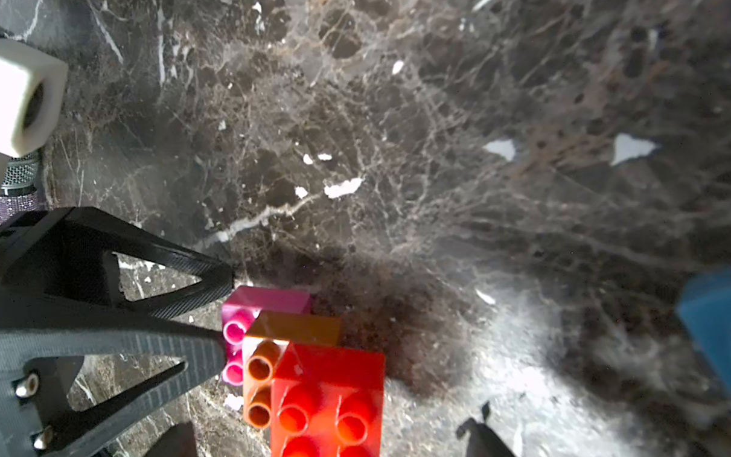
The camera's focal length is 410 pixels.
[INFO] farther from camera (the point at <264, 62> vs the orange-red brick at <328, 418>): the point at <264, 62>
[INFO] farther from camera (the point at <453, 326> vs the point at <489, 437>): the point at <453, 326>
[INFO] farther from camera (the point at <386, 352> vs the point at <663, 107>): the point at <386, 352>
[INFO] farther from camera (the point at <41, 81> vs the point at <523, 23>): the point at <41, 81>
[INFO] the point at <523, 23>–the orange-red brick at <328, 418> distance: 11.4 cm
